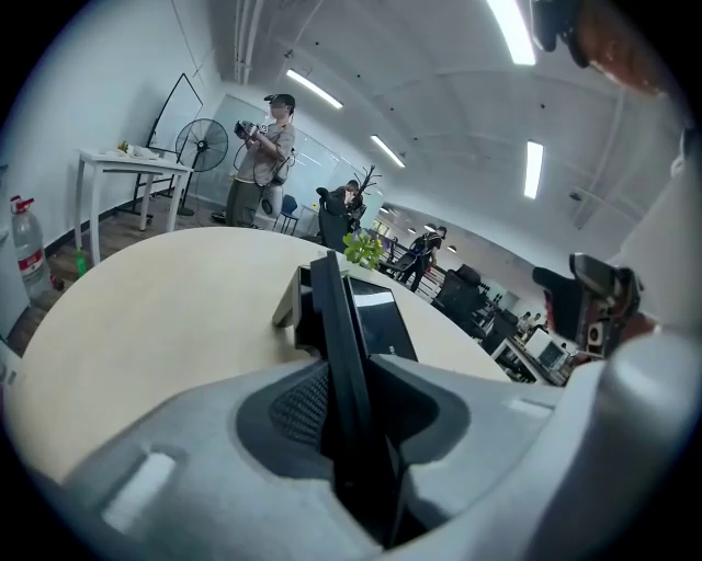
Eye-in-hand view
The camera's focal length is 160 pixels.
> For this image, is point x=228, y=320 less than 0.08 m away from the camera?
no
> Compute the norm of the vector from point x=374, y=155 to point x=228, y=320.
5.70 m
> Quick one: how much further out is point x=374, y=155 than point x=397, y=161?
0.72 m
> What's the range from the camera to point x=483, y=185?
3.29 m
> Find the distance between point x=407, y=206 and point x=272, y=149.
4.65 m
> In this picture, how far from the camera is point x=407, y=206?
4.87 m
